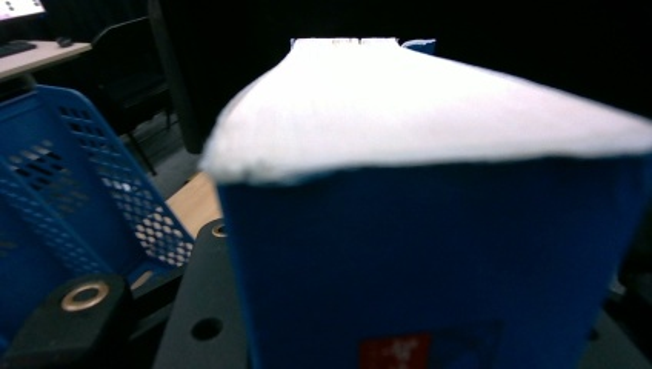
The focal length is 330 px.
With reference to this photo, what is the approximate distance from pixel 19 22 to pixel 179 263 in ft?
6.793

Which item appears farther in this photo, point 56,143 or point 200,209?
point 200,209

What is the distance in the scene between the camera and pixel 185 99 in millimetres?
1469

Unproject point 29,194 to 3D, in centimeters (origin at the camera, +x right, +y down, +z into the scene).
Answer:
(-24.6, 0.8, 27.5)

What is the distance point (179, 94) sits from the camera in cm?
147.6

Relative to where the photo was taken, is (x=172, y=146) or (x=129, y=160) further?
(x=172, y=146)

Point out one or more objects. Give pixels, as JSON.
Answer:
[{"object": "book", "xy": [431, 254]}]

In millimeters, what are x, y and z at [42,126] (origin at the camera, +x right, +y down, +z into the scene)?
(-297, -61, 346)

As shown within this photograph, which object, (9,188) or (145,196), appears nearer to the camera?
(9,188)

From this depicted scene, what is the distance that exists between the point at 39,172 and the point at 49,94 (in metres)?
0.086

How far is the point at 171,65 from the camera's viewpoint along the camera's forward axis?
1379 mm

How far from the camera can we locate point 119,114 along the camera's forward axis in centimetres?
174.6

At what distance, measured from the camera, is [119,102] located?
171.6 centimetres

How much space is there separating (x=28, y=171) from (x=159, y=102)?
188.6 centimetres

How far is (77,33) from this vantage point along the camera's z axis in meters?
1.919

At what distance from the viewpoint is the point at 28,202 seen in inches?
11.39

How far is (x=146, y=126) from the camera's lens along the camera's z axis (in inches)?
95.01

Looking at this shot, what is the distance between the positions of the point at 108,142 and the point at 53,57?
146.1 cm
